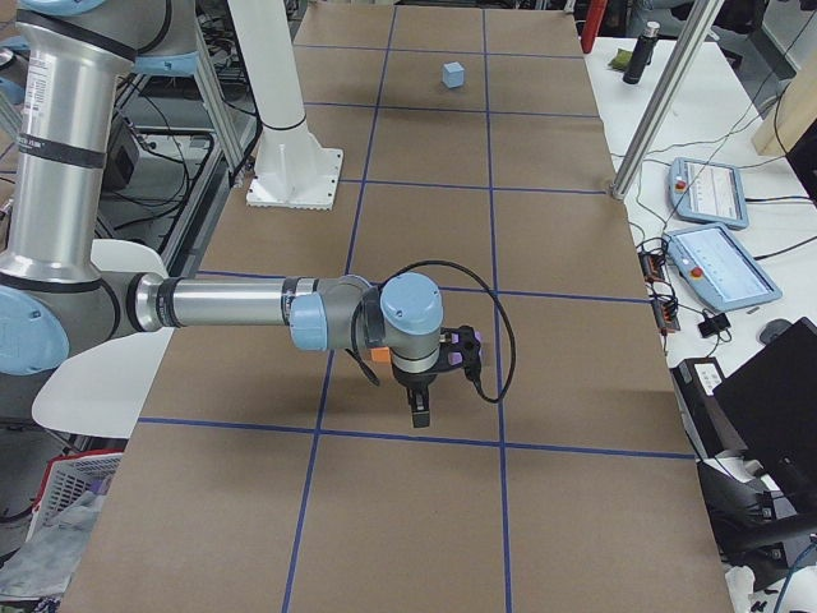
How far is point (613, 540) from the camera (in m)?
0.90
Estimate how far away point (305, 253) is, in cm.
130.5
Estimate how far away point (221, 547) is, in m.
0.89
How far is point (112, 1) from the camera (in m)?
0.52
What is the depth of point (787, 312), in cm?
132.8
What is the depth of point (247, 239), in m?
1.34
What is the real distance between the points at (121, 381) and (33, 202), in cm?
113.9
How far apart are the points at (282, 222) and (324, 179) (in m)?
0.20
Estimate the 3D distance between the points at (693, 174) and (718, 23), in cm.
71.7
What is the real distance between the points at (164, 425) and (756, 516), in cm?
126.4
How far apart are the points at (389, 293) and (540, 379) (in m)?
0.64
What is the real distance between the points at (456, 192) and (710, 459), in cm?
95.6
